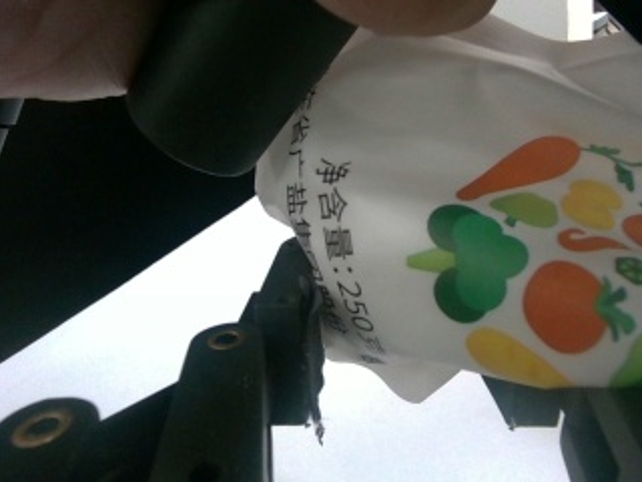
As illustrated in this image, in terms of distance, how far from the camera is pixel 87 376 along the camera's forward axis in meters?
0.337

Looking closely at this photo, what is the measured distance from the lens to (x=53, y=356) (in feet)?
1.223

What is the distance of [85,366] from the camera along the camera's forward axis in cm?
35.0

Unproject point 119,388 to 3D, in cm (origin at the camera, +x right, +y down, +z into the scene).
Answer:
(-14.0, 10.3, 31.5)

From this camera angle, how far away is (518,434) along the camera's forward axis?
199 millimetres

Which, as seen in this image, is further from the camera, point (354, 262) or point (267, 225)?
point (267, 225)

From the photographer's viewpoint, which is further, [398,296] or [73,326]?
[73,326]

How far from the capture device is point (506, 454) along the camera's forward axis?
0.633 ft

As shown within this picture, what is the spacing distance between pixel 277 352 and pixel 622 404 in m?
0.055

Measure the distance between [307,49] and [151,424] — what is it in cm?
6.9

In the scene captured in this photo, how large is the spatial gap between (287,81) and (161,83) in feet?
0.082

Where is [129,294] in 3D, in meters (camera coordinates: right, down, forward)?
(-0.182, 0.051, 0.433)

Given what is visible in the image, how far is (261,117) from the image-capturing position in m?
0.092

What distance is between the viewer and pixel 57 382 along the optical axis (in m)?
0.341

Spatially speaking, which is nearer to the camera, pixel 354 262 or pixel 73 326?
pixel 354 262

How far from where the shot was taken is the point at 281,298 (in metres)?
0.082

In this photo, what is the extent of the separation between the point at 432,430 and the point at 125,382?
8.66 inches
